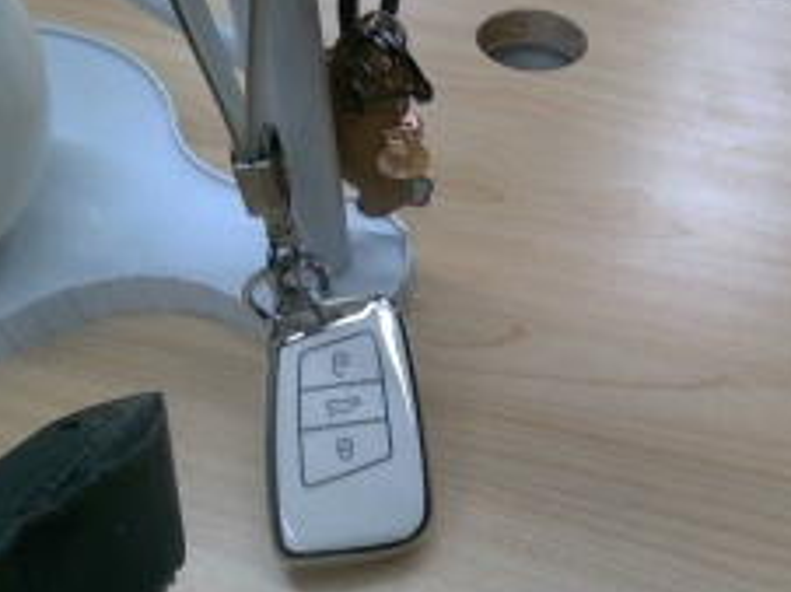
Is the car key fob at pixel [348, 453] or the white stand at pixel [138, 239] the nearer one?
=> The car key fob.
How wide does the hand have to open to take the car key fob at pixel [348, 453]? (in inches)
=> Roughly 1.4 inches.
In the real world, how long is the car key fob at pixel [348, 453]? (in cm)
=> I'd guess 6.5 centimeters.
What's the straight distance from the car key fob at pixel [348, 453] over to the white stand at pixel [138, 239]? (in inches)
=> 4.4 inches or so.
